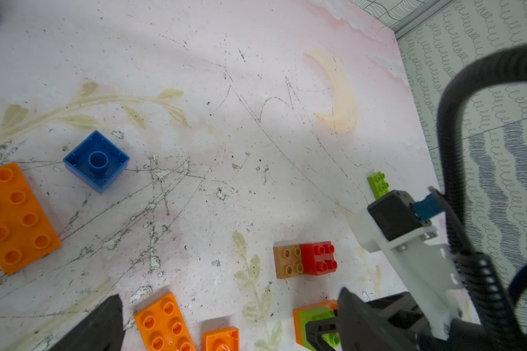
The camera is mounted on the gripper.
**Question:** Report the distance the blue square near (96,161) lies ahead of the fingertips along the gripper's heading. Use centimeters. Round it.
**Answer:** Approx. 10 cm.

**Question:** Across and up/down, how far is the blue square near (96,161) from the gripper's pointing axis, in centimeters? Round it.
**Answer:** It's 10 cm to the left and 2 cm up in the gripper's frame.

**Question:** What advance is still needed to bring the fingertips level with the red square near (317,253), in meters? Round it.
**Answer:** It's 0.12 m.

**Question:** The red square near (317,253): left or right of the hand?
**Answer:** Pretty sure it's right.

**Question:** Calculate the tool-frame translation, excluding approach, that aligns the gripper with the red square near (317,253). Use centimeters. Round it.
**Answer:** To center the red square near (317,253) on the tool axis, the gripper moves 9 cm to the right and 9 cm down.

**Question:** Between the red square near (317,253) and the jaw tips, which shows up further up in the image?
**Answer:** In the image, the red square near (317,253) appears further up.

